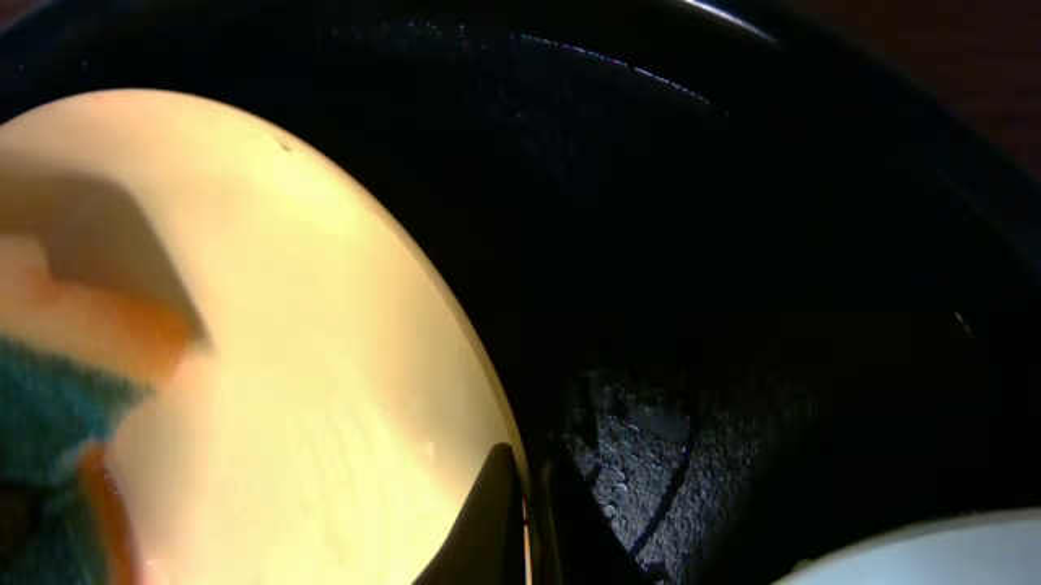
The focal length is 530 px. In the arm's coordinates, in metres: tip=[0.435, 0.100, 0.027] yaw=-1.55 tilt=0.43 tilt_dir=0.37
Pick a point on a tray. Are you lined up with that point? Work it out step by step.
Tray: pixel (781, 244)
Where the gripper would land: (535, 435)
Gap right in the picture ≈ 0.054 m
Gap up in the picture ≈ 0.045 m
Picture right, in the arm's axes = (cos(yaw), sin(yaw)) = (cos(-1.55), sin(-1.55)) = (0.021, -1.000)
Picture up, in the arm's axes = (-sin(yaw), cos(yaw)) = (1.000, 0.021)
Move = gap right * picture right + gap up * picture up = 0.054 * (0.021, -1.000) + 0.045 * (1.000, 0.021) = (0.046, -0.053) m
Goal = tip + move = (0.435, 0.100) + (0.046, -0.053) = (0.481, 0.047) m
Distance to move = sqrt(0.046^2 + (-0.053)^2) = 0.070 m
Lined up (within 0.02 m)? 0.070 >= 0.02, so no
